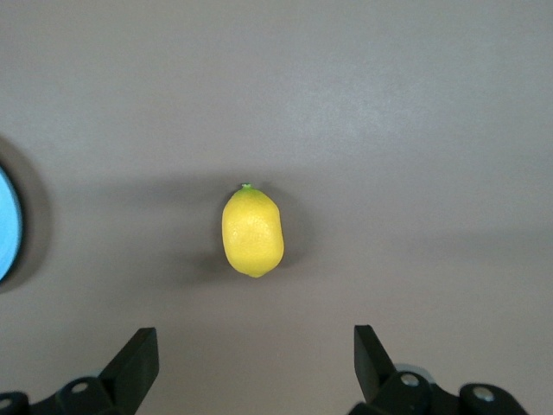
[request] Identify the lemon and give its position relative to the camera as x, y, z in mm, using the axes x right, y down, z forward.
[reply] (-24, 21, 307)
